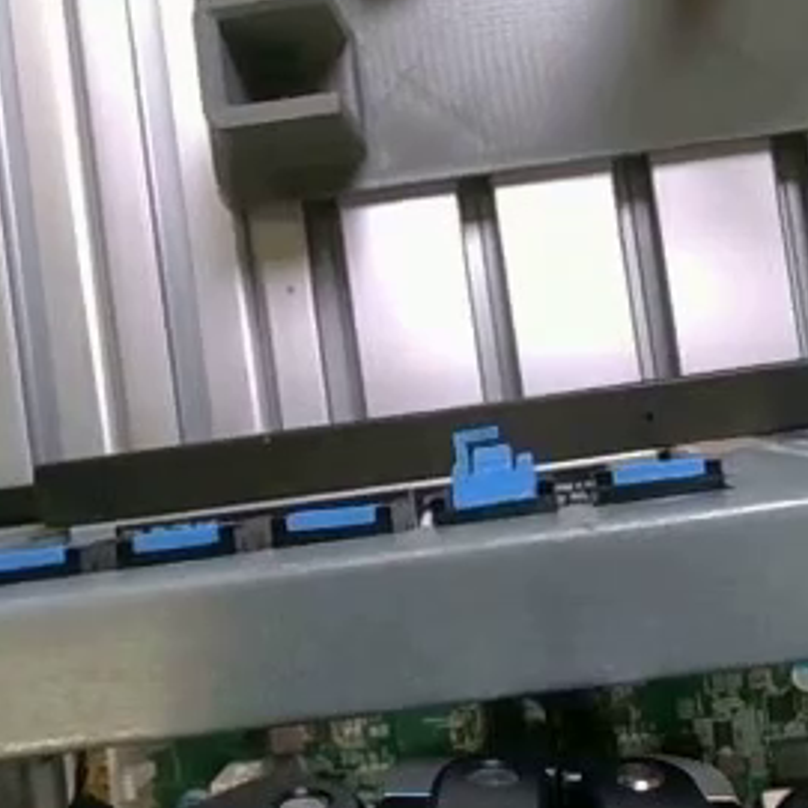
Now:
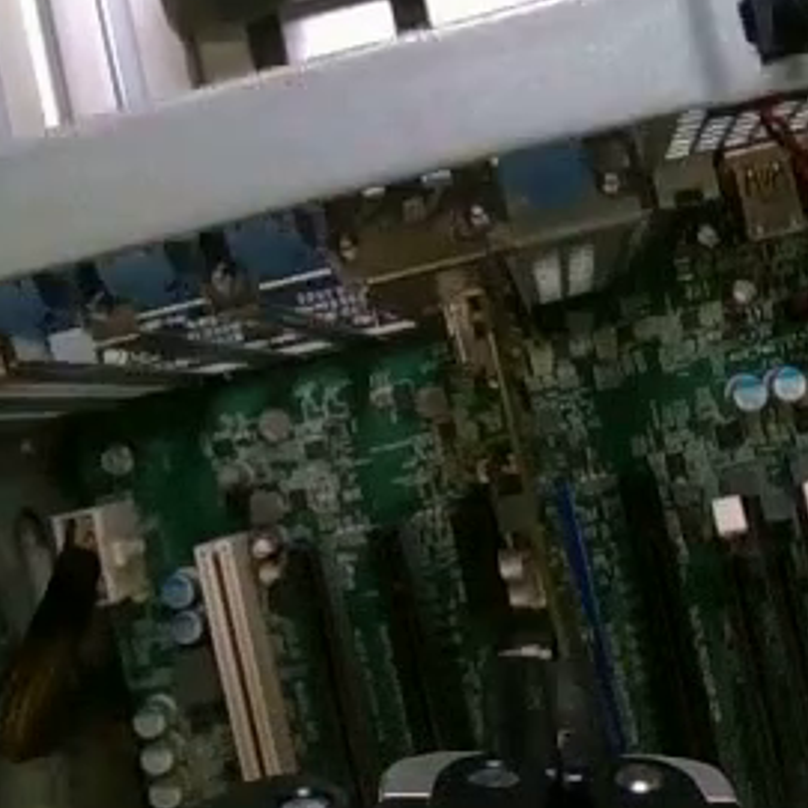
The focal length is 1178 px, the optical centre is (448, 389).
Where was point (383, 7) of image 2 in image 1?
[449, 202]
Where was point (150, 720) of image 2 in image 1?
out of view
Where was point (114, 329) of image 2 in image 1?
hidden
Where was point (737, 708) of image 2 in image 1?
out of view
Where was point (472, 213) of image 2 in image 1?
hidden
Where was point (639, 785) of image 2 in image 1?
on the gripper
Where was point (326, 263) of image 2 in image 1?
hidden
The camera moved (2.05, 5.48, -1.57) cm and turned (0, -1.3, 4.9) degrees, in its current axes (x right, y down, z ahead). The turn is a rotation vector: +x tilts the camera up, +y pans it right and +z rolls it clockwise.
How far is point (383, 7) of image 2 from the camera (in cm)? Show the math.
Match in image 1: (449, 202)
Lens distortion: small
With the camera's turn undone = (449, 202) rotated by (0, 1.3, -4.9) degrees = (460, 201)
Parallax in y = 201 − 7 = 194 px
Pixels from centre = 201 − 389 = -188 px
Depth = (focal length × move down − pixels from centre × move ahead) / parallax = (1178 × 5.48 − (-188) × (-1.57)) / 194 = (6455.44 − 295.16) / 194 = 6160.28 / 194 = 31.8 cm
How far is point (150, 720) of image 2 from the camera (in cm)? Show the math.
Match in image 1: out of view, so can't triangulate
Depth ≈ 29.1 cm
